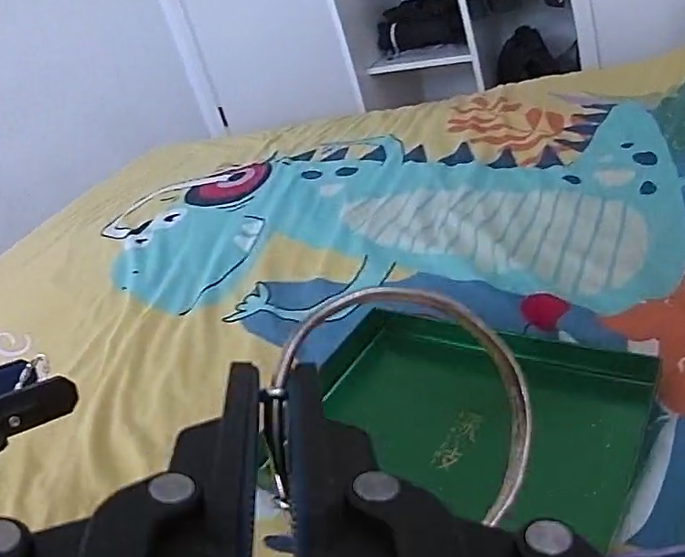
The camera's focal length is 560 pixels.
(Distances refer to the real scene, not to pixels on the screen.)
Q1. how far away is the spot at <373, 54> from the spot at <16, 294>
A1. Around 134.4 cm, point to point.

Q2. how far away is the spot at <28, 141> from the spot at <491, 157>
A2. Around 180.4 cm, point to point.

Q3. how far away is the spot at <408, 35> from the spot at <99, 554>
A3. Around 182.7 cm, point to point.

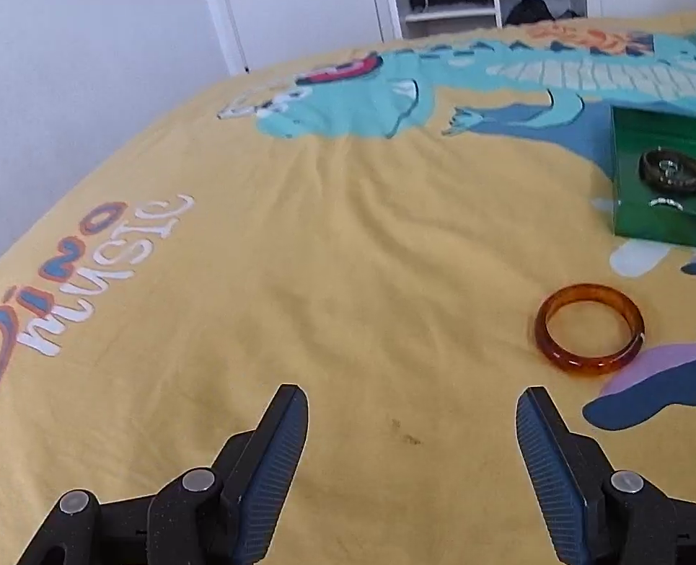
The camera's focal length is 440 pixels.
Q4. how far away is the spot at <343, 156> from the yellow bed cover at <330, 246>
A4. Around 16.7 cm, point to point.

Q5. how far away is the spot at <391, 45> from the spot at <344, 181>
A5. Around 74.9 cm, point to point.

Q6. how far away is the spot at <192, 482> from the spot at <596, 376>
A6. Around 24.7 cm, point to point.

